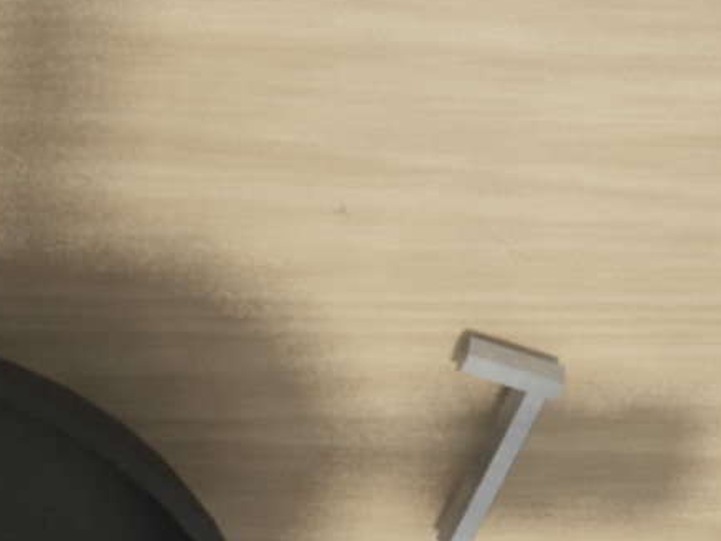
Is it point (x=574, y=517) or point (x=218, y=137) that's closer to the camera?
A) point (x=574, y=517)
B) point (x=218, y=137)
B)
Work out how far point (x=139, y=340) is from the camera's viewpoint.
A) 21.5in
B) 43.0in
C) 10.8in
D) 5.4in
D)
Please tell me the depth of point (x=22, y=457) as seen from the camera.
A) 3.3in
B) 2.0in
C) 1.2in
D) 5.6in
D)
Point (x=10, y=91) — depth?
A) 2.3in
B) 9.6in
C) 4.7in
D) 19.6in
C)
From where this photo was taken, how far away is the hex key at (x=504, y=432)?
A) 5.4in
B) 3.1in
A)
